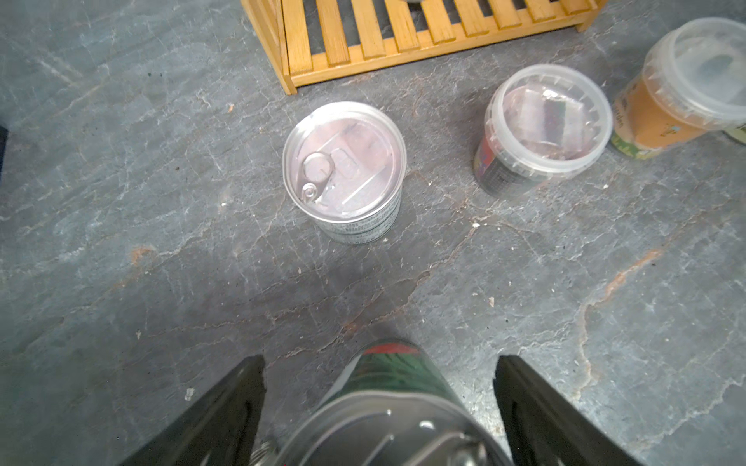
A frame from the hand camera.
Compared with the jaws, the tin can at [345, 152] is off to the left.
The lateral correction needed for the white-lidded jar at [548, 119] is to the right.
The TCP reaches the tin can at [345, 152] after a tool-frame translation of 0.8 inches to the left, 2.1 inches up and 4.0 inches forward.
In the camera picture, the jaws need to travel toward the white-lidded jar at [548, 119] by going up.
